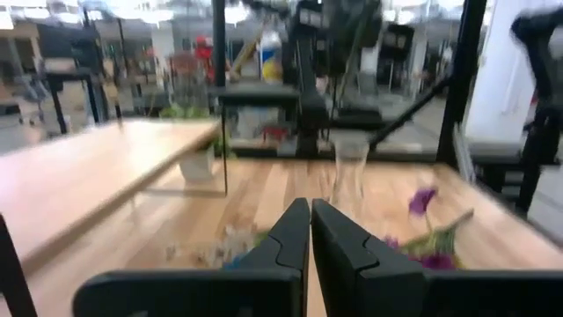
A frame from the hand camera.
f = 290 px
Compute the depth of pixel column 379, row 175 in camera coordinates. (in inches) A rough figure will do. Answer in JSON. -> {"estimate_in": 29}
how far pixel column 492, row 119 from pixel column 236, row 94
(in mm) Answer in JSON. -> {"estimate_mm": 3601}
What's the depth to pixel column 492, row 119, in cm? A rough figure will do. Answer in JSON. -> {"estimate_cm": 347}
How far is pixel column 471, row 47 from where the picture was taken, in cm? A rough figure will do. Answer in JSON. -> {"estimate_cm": 73}
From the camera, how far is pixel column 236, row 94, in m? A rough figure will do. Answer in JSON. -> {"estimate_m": 1.16}
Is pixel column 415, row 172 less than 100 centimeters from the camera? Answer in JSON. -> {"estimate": true}
